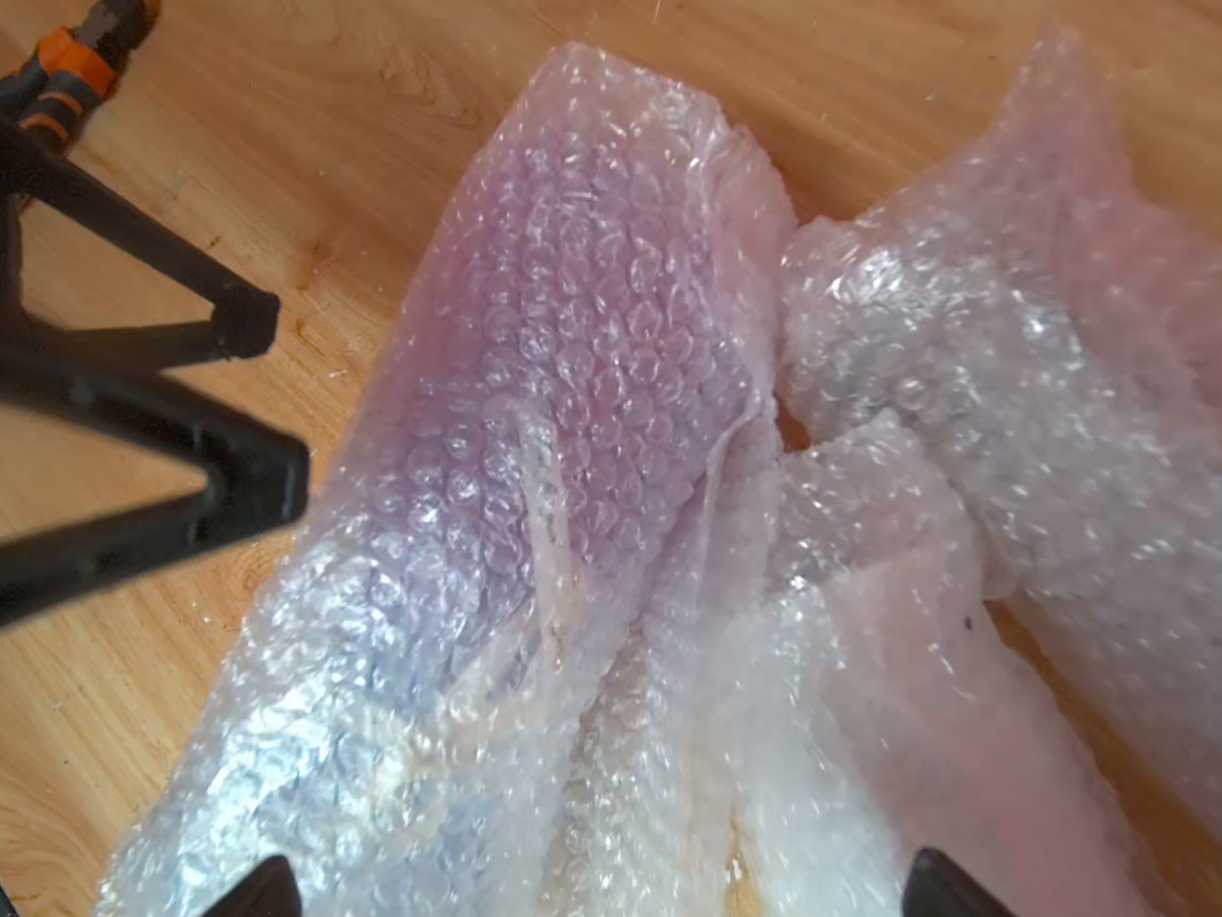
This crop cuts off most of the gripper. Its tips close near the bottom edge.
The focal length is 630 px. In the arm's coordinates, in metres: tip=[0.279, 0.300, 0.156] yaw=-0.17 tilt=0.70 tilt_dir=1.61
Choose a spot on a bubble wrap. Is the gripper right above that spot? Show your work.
Bubble wrap: pixel (571, 379)
Spot straight below the gripper: (674, 767)
Offset right in the picture ~ -0.017 m
Offset up in the picture ~ 0.098 m
Picture right, in the arm's axes = (cos(yaw), sin(yaw)) = (cos(-0.17), sin(-0.17)) = (0.986, -0.169)
Picture up, in the arm's axes = (-sin(yaw), cos(yaw)) = (0.169, 0.986)
Move = offset right * picture right + offset up * picture up = -0.017 * (0.986, -0.169) + 0.098 * (0.169, 0.986) = (0.000, 0.100) m
Target = tip + move = (0.279, 0.300) + (0.000, 0.100) = (0.279, 0.400) m
Length of the move = sqrt(0.000**2 + 0.100**2) = 0.100 m
Lined up (within 0.02 m)? 0.100 >= 0.02, so no
